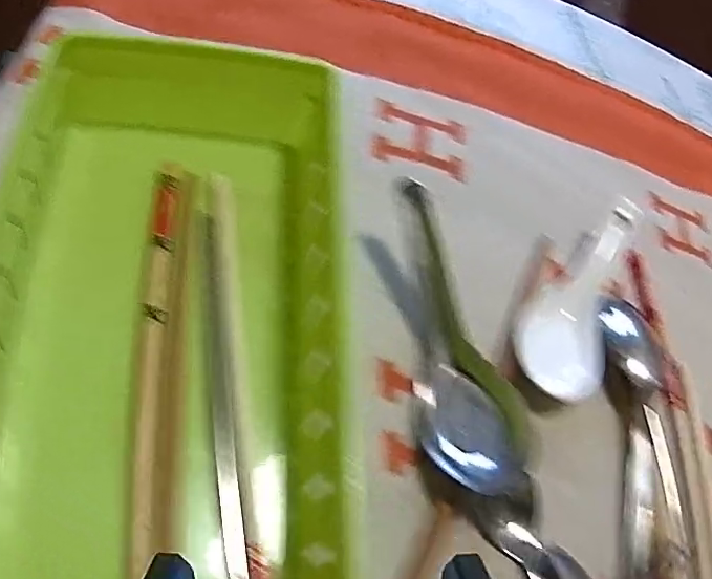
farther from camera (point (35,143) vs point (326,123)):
point (326,123)
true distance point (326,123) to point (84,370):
130 millimeters
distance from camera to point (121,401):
204 millimeters
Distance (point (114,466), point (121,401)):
23 millimeters
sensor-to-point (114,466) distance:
192 millimeters
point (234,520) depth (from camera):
192 millimeters
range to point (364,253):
271 millimeters
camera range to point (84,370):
206 millimeters
